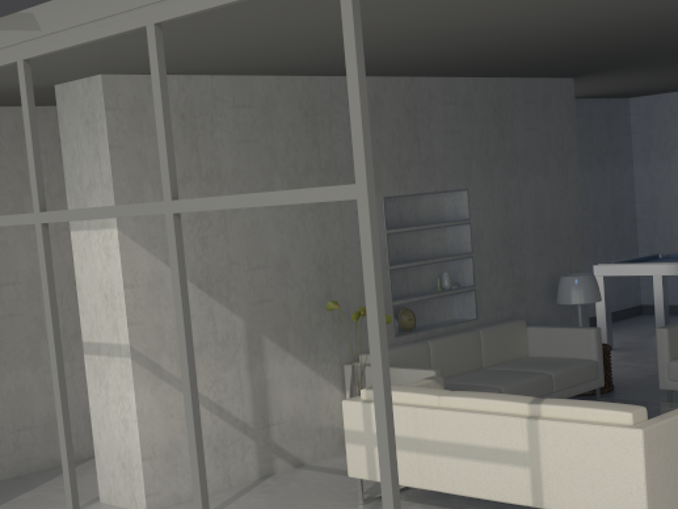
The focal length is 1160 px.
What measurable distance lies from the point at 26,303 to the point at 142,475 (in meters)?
1.91

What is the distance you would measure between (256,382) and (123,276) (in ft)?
3.89

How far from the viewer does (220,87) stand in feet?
23.3

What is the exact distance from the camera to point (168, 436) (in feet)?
22.2

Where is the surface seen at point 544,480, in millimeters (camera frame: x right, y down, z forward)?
(980, 1077, 5502)

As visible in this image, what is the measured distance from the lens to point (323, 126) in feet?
25.2

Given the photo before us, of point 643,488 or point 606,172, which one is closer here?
point 643,488

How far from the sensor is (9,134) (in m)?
7.89

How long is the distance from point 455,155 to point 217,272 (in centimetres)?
242

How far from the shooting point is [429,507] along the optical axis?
627 cm

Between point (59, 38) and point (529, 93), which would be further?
point (529, 93)

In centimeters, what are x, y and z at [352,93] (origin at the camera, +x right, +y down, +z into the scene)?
(4, -51, 369)

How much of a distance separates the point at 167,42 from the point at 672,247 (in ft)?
29.7

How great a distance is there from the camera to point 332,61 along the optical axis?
6849 mm

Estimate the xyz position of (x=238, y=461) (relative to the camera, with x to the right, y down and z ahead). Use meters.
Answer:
(-0.62, 1.27, 7.12)

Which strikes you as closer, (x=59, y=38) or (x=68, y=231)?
(x=59, y=38)

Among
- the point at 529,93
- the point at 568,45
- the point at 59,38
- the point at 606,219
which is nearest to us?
the point at 59,38

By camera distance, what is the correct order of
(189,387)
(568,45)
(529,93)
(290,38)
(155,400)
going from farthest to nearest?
(529,93)
(568,45)
(155,400)
(290,38)
(189,387)

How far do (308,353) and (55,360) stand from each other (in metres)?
2.65

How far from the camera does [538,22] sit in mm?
5937

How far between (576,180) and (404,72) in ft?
7.99

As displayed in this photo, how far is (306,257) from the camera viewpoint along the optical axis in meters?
7.56

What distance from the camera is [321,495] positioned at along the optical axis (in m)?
6.70
